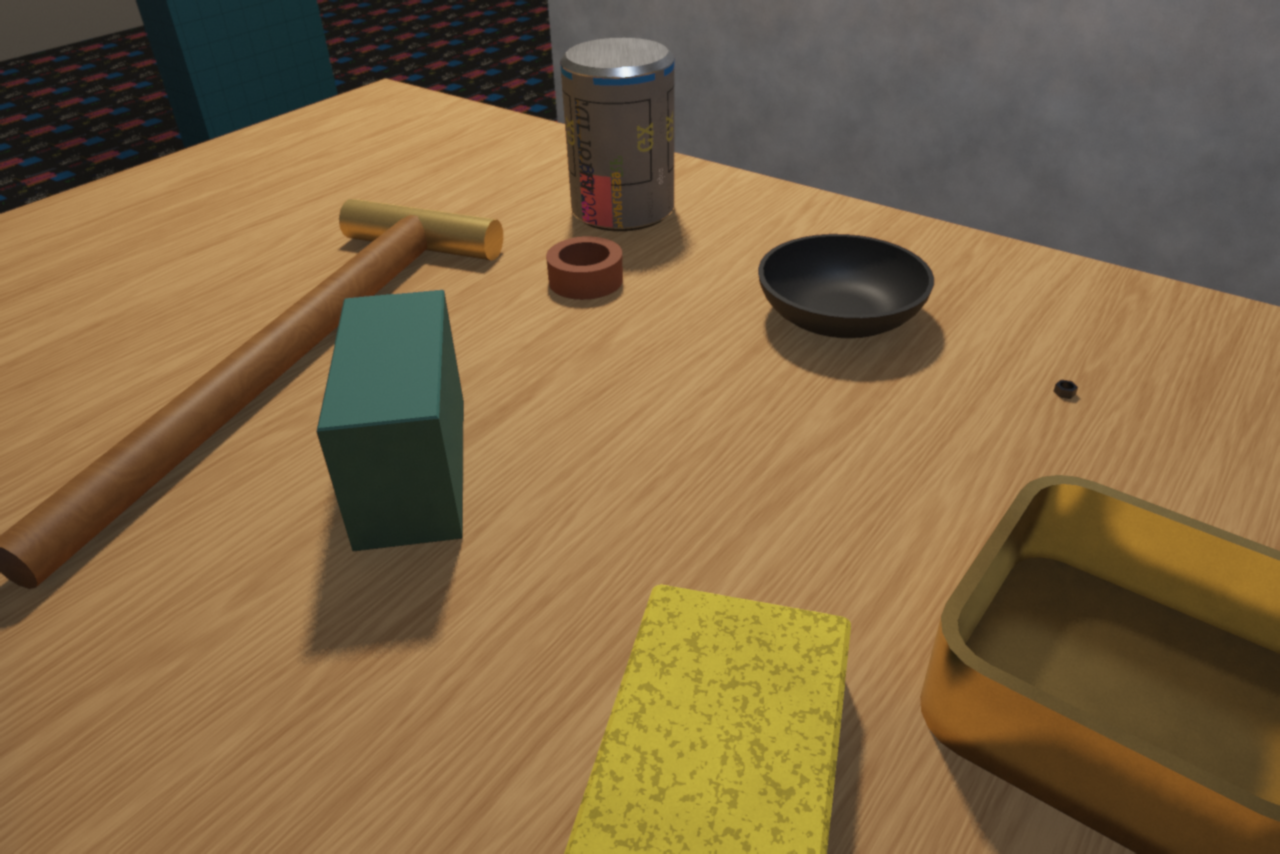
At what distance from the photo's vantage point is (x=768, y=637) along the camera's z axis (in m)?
0.325

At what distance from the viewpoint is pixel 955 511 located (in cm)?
41.5

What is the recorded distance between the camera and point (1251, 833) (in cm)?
26.0

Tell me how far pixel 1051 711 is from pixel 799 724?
76mm

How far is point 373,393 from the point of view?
381 mm

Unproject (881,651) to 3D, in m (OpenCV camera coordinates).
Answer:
(0.092, 0.086, 0.356)

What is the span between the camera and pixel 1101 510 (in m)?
0.362

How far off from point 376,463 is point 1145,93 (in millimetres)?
706

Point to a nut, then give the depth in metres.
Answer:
(1065, 389), 0.477 metres

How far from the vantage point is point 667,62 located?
0.592 m

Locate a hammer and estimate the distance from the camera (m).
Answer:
(234, 383), 0.473 m

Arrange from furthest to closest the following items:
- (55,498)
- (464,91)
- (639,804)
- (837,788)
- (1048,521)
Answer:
1. (464,91)
2. (55,498)
3. (1048,521)
4. (837,788)
5. (639,804)

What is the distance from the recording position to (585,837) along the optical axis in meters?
0.269

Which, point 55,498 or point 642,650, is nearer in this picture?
point 642,650

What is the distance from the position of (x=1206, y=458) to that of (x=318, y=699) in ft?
1.333

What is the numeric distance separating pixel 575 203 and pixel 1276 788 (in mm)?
506

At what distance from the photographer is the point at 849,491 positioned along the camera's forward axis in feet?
1.403

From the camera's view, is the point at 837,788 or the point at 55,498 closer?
the point at 837,788

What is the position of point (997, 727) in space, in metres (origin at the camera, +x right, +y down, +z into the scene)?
(0.115, 0.097, 0.301)
